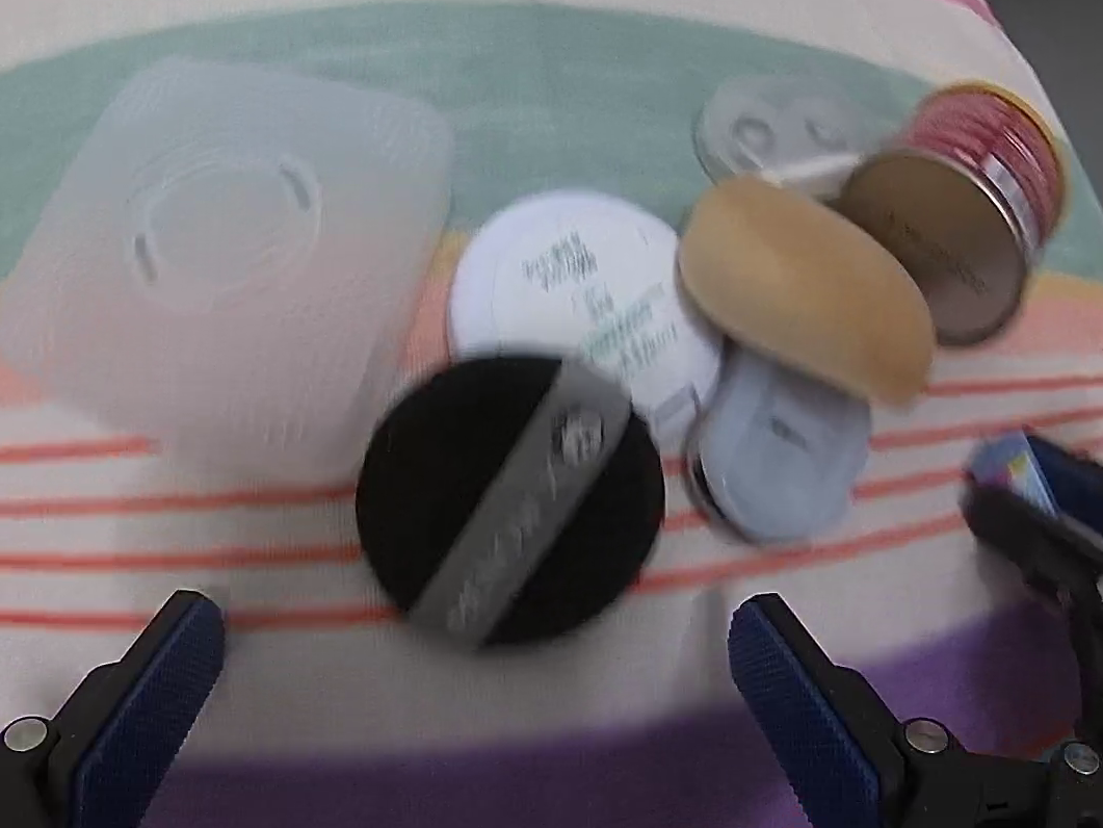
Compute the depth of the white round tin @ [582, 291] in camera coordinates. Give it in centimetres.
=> About 12 centimetres from the camera.
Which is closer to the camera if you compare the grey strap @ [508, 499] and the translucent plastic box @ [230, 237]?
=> It's the grey strap.
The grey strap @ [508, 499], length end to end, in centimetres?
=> I'd put the grey strap @ [508, 499] at 5 centimetres.
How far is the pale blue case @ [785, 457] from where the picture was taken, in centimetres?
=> Approximately 12 centimetres.
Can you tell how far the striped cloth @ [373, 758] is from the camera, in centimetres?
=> The striped cloth @ [373, 758] sits about 11 centimetres away.
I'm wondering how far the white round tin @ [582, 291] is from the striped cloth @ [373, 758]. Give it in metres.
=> Best guess: 0.10 metres.
